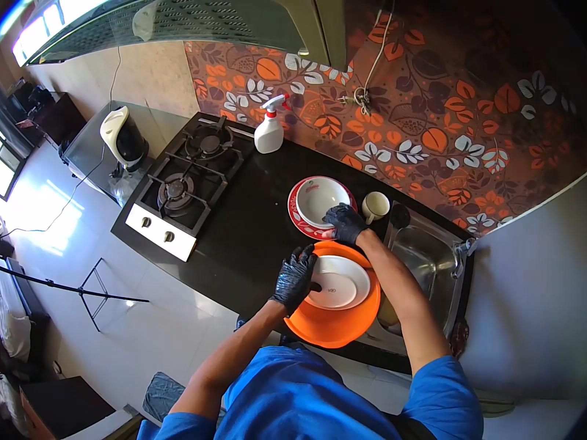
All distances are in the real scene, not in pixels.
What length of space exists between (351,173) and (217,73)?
2.038 feet

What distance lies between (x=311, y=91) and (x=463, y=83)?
429 millimetres

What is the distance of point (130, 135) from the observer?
28.70 inches

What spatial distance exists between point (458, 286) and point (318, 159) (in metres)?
0.740

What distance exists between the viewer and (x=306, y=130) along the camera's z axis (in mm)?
752

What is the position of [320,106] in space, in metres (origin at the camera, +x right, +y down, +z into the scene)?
(0.084, -0.349, 0.628)

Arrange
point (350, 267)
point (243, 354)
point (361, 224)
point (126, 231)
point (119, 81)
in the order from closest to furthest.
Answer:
1. point (243, 354)
2. point (350, 267)
3. point (361, 224)
4. point (126, 231)
5. point (119, 81)

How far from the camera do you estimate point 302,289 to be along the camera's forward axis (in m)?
0.487

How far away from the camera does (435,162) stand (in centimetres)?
59.9

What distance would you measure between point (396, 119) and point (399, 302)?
48.0cm

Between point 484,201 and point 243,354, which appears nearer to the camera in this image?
point 243,354

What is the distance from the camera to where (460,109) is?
404mm

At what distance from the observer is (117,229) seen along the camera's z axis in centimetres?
63.5

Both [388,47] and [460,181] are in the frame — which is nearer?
[388,47]

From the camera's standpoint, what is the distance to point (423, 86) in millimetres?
416

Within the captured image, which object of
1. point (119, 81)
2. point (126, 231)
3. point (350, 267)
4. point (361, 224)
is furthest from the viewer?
point (119, 81)

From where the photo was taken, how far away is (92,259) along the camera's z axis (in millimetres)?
1217

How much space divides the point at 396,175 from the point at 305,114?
1.250ft

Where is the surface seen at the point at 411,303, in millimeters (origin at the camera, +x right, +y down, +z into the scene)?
(207, 144, 338)

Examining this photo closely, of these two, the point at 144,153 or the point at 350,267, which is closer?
the point at 350,267

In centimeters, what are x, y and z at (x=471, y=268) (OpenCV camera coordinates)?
(74.6, 19.5, 71.1)

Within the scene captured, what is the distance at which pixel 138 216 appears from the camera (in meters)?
0.642

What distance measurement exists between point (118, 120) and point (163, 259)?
564 mm
